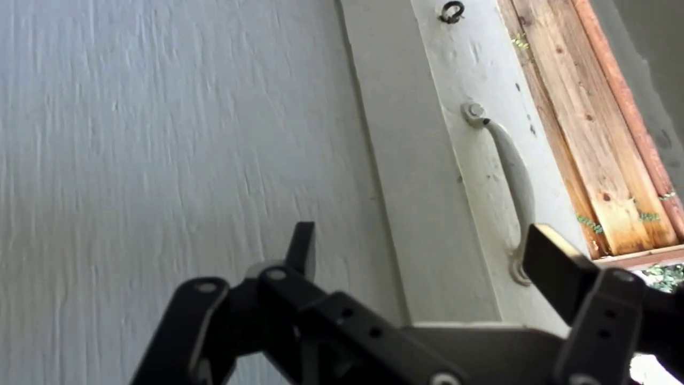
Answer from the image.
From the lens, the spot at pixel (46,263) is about 0.195 meters away.
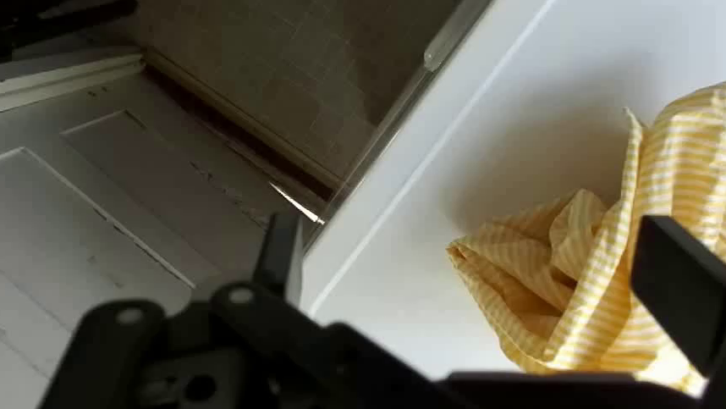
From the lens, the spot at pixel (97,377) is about 0.093 meters away.
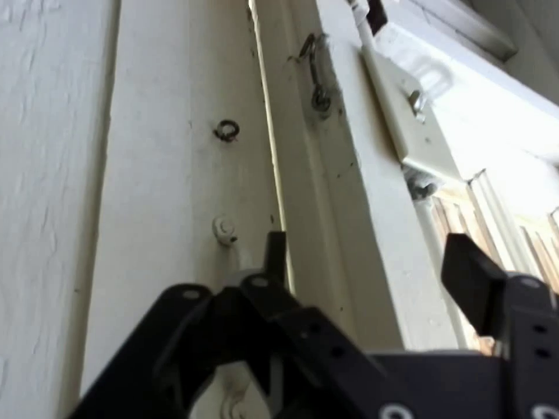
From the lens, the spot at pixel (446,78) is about 0.424 meters away.
